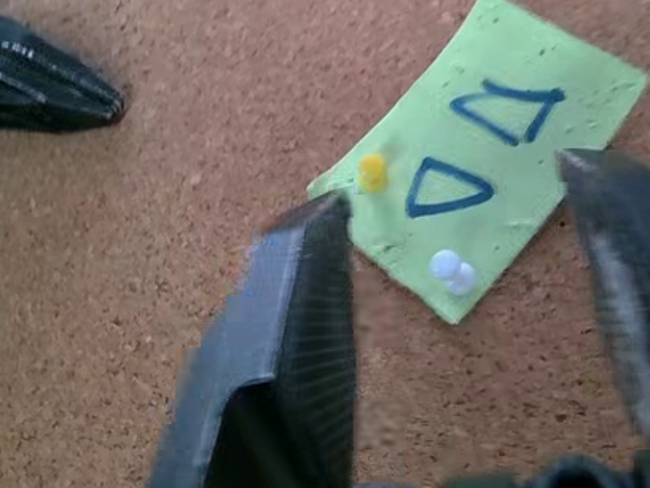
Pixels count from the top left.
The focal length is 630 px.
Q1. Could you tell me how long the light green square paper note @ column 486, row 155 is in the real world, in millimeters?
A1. Approx. 85 mm

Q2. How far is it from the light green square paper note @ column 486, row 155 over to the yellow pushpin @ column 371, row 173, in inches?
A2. Approx. 1.2 in

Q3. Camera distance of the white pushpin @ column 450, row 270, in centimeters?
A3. Approx. 15.4 cm

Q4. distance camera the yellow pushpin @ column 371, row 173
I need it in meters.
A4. Approx. 0.169 m

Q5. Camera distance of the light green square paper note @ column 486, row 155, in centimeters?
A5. Approx. 16.7 cm

